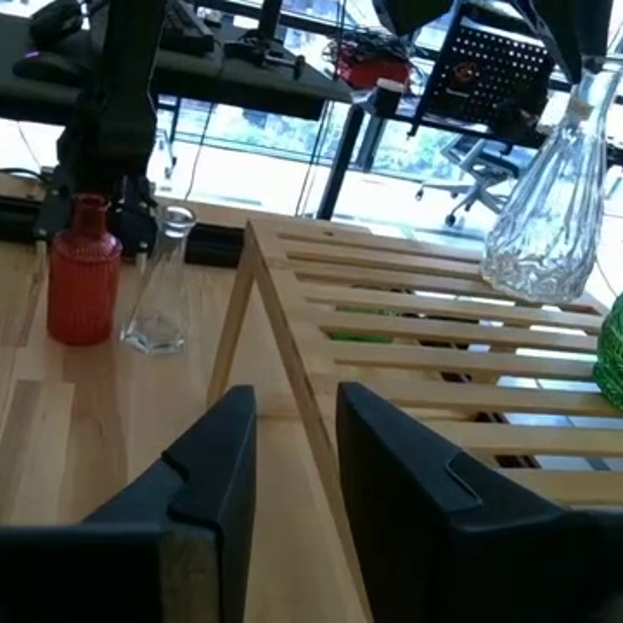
Query: Rotate the picture 90 degrees clockwise: which edge, bottom or top, is the red vase near (85, 256) now closer to?
Result: Top.
Query: In a per-half count of items, which half's total, right or left, does the red vase near (85, 256) not add to?
Result: Right.
